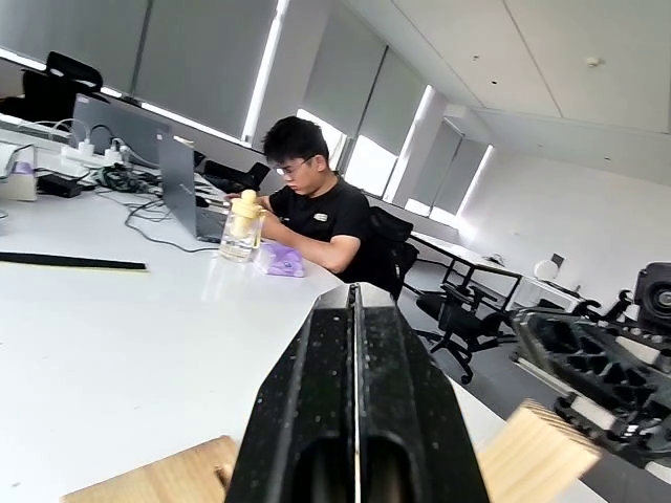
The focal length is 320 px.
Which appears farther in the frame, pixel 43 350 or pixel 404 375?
pixel 43 350

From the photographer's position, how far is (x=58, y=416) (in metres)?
0.288

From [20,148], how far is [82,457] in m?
0.796

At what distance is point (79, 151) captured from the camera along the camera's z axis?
1038 millimetres

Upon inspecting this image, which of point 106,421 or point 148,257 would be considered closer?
point 106,421

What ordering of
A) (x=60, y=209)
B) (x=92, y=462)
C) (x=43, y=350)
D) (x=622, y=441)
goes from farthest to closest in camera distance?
(x=60, y=209)
(x=43, y=350)
(x=92, y=462)
(x=622, y=441)

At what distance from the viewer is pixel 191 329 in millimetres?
475

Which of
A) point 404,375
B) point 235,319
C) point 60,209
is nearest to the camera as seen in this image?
point 404,375

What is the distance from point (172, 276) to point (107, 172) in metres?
0.533

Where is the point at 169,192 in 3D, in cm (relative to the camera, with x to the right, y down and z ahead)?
(-53.1, -24.0, 95.4)

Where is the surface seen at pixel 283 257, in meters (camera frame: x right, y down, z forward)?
(-0.170, -0.041, 0.851)

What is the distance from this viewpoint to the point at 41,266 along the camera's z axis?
0.473 meters

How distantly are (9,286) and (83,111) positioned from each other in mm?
1065

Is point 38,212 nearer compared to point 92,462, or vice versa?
point 92,462

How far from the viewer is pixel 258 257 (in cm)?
84.2

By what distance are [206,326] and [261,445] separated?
49.4 cm

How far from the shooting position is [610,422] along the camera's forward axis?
15.4cm

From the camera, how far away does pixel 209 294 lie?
0.584 meters

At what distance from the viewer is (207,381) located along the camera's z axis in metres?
0.396

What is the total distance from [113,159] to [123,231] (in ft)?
1.538

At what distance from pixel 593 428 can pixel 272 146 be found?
1.082 meters

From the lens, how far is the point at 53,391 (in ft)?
1.012

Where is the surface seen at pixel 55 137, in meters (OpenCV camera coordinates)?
(-1.049, -0.485, 1.138)
